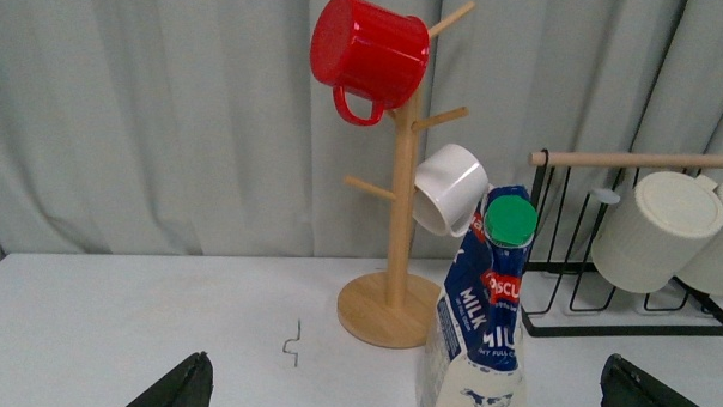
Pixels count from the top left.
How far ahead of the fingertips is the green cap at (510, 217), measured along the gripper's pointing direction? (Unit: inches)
7.3
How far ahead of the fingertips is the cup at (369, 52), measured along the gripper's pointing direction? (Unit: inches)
11.6
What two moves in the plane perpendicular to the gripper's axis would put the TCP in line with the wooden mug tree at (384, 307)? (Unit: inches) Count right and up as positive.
(1.0, -9.3)
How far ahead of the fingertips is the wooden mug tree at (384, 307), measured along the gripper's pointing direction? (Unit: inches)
13.5
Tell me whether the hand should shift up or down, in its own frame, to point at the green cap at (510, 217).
down
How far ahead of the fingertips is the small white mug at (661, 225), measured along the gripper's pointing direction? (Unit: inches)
11.2
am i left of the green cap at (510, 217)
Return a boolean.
True
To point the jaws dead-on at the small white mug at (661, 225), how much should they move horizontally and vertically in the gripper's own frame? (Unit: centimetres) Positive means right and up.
(25.2, -10.8)
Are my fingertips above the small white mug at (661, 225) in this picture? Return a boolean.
False
